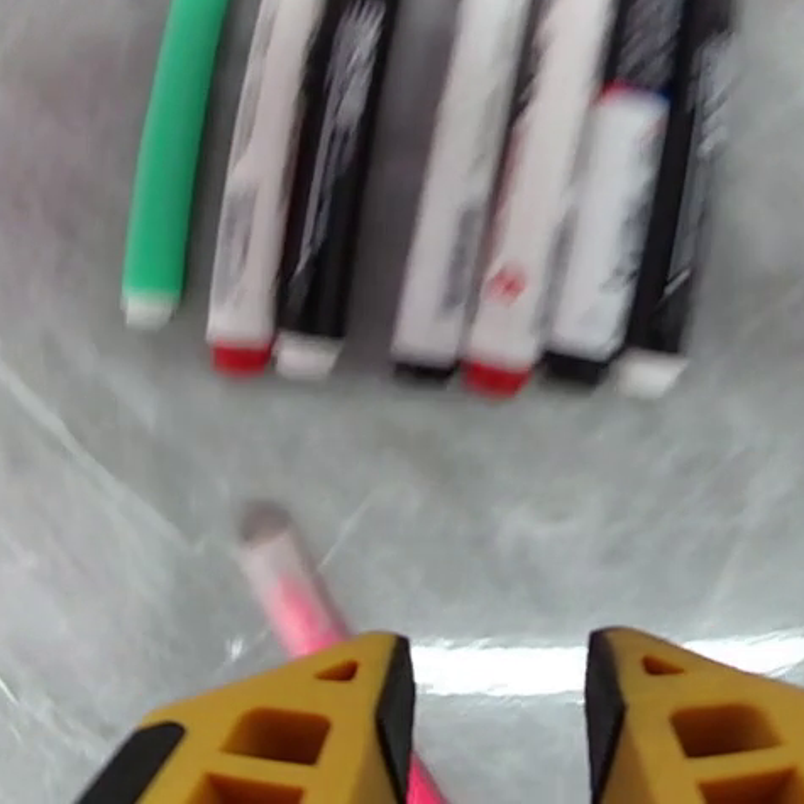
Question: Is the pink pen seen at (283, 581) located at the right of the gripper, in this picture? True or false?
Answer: False.

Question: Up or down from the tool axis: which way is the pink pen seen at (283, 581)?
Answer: down

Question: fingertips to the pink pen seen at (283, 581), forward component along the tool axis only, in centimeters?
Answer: 5.1

